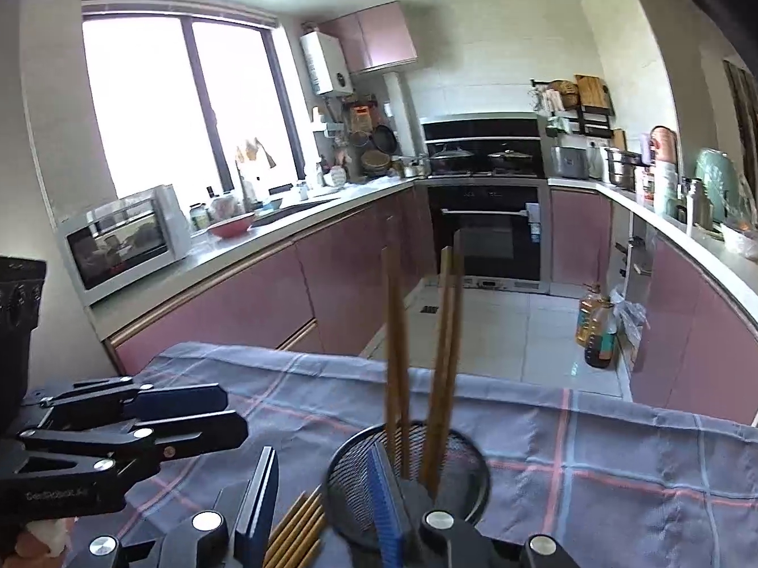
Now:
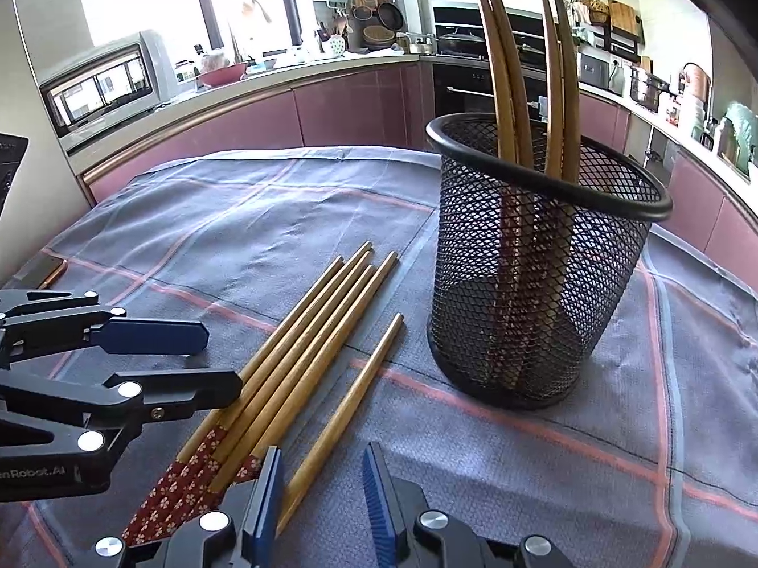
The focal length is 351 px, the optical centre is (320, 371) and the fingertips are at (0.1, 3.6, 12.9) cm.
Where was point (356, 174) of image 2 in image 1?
[328, 396]
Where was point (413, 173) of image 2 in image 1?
[371, 391]
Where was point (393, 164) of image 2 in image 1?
[357, 383]
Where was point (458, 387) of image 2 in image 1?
out of view
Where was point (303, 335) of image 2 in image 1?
[273, 558]
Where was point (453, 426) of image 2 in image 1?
out of view
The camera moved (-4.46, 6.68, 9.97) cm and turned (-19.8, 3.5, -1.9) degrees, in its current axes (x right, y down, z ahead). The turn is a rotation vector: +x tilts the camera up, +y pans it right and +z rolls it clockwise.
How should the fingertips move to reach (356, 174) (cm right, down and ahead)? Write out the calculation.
In image 1: (328, 396)
Lens distortion: too large to triangulate
Depth by eye: about 26.9 cm
Right of the camera: about 3.2 cm
Down from the camera: about -17.1 cm
From the fingertips = (right, down, depth) - fingertips = (3.2, -17.1, 26.9) - (0.1, 3.6, 12.9) = (3.1, -20.7, 14.0) cm
Would closing now pinch that exact spot? no
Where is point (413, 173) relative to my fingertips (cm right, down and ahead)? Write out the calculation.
In image 1: (371, 391)
Lens distortion: too large to triangulate
Depth by eye: about 25.6 cm
Right of the camera: about 7.9 cm
Down from the camera: about -16.8 cm
From the fingertips = (right, down, depth) - fingertips = (7.9, -16.8, 25.6) - (0.1, 3.6, 12.9) = (7.8, -20.4, 12.7) cm
Would closing now pinch that exact spot? no
